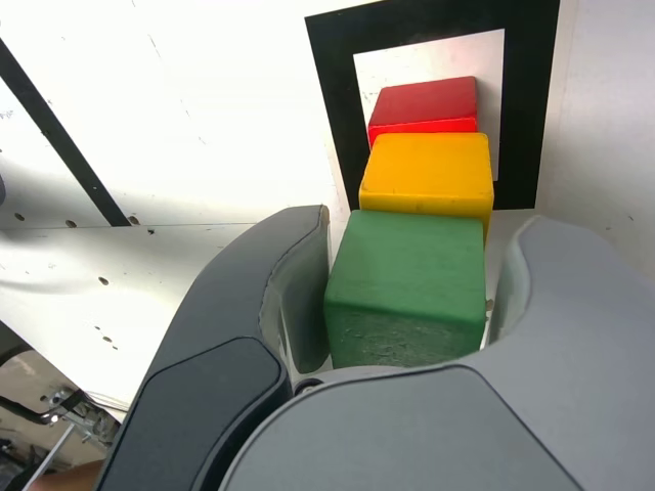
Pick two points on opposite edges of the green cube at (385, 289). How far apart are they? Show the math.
Real span: about 4.0 cm
Opposite edges: (326, 289), (484, 289)
Apparent span = 484 - 326 = 158 px
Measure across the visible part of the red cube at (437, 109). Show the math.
Real span: about 3.9 cm
Opposite edges: (371, 118), (475, 104)
Apparent span = sqrt((475 - 371)^2 + (118 - 104)^2) = 105 px
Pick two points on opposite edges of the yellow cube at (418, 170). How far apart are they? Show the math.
Real span: about 4.2 cm
Opposite edges: (370, 159), (492, 187)
Apparent span = sqrt((492 - 370)^2 + (187 - 159)^2) = 125 px
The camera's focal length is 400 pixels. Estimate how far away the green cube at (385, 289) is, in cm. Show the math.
Depth = focal length * real span / apparent span = 400 * 4.0 / 158 = 10.1 cm
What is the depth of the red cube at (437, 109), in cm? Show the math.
Depth = focal length * real span / apparent span = 400 * 3.9 / 105 = 14.9 cm
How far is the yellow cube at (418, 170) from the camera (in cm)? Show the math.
Depth = focal length * real span / apparent span = 400 * 4.2 / 125 = 13.4 cm
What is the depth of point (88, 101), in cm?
22.7
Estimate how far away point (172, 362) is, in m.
0.074
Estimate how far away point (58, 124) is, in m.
0.244
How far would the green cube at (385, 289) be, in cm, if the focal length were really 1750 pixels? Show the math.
Depth = focal length * real span / apparent span = 1750 * 4.0 / 158 = 44.3 cm
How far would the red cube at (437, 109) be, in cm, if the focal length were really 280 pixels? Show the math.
Depth = focal length * real span / apparent span = 280 * 3.9 / 105 = 10.4 cm
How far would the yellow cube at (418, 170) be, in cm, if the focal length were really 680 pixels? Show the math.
Depth = focal length * real span / apparent span = 680 * 4.2 / 125 = 22.8 cm
